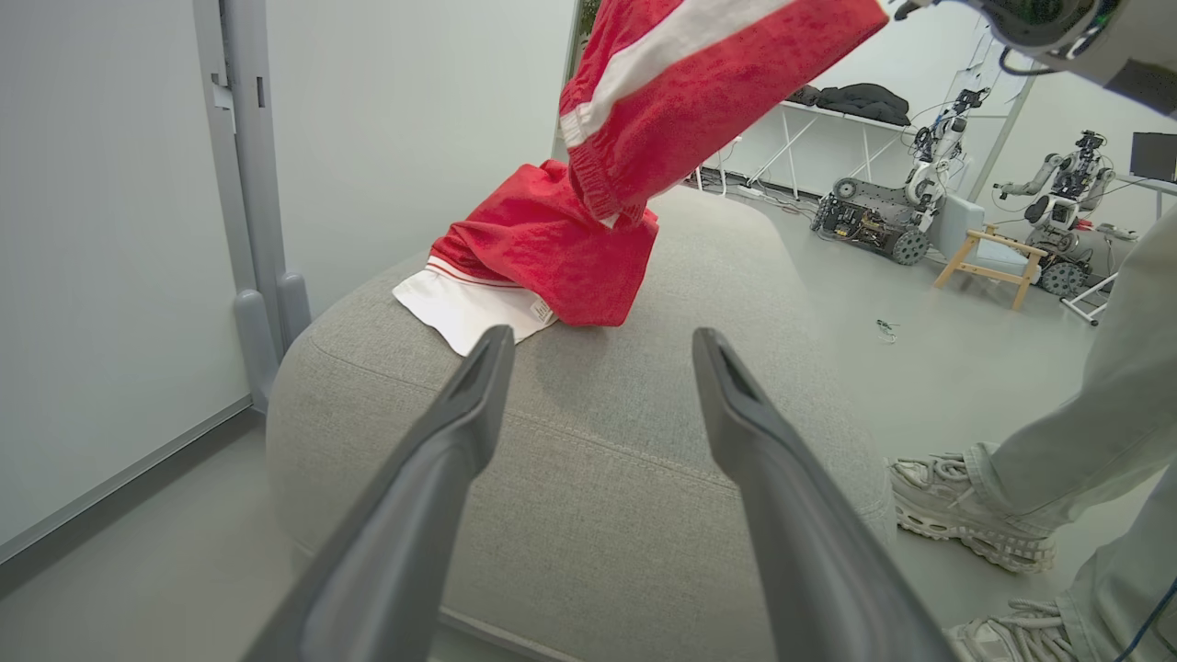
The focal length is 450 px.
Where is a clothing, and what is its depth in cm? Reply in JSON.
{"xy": [864, 99], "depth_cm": 325.8}
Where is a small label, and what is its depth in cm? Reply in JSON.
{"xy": [541, 309], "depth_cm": 41.4}
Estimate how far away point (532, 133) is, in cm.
125.5
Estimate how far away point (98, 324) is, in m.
0.426
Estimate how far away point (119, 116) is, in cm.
39.4
